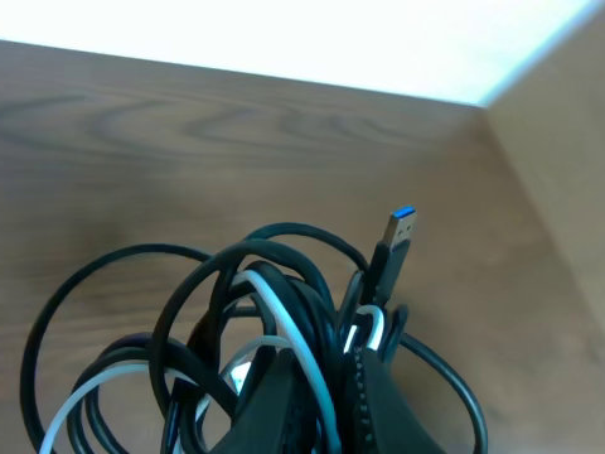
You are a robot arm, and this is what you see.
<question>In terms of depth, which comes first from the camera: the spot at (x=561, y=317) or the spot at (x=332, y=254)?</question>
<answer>spot at (x=332, y=254)</answer>
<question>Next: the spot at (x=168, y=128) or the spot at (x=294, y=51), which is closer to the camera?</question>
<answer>spot at (x=168, y=128)</answer>
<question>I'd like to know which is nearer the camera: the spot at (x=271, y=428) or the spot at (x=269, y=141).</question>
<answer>spot at (x=271, y=428)</answer>
